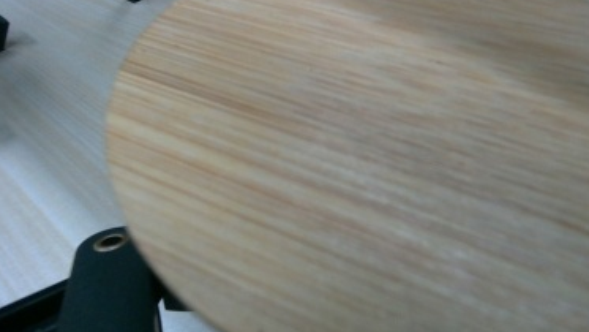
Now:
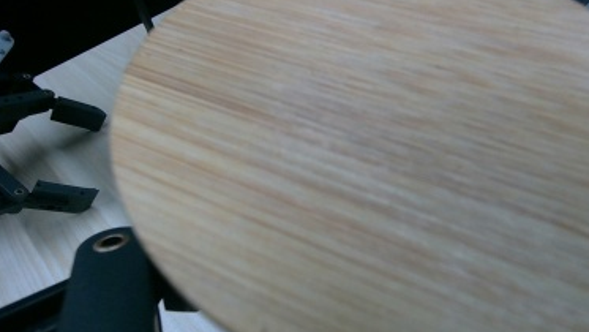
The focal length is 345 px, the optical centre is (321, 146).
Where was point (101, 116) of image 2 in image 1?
[2, 23]
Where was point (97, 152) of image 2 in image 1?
[1, 77]
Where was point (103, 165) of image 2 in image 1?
[8, 92]
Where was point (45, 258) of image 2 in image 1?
out of view
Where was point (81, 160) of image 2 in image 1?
out of view
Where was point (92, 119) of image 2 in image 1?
out of view
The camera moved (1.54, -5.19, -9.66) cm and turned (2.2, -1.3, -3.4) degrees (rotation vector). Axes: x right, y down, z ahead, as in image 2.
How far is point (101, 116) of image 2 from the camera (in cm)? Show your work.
Match in image 1: (2, 23)
Lens distortion: small
Without the rotation = (2, 23) rotated by (-2.2, 1.3, 3.4) degrees = (28, 22)
Disparity in y = 22 − 116 = -94 px
Pixels from centre = 22 − 146 = -124 px
Depth = (focal length × move down − pixels from centre × move ahead) / disparity = (345 × (-5.19) − (-124) × (-9.66)) / (-94) = (-1790.55 − 1197.84) / (-94) = -2988.39 / (-94) = 31.8 cm
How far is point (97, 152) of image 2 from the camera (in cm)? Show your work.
Match in image 1: (1, 77)
Lens distortion: small
Without the rotation = (1, 77) rotated by (-2.2, 1.3, 3.4) degrees = (22, 74)
Disparity in y = 74 − 152 = -78 px
Pixels from centre = 74 − 146 = -72 px
Depth = (focal length × move down − pixels from centre × move ahead) / disparity = (345 × (-5.19) − (-72) × (-9.66)) / (-78) = (-1790.55 − 695.52) / (-78) = -2486.07 / (-78) = 31.9 cm
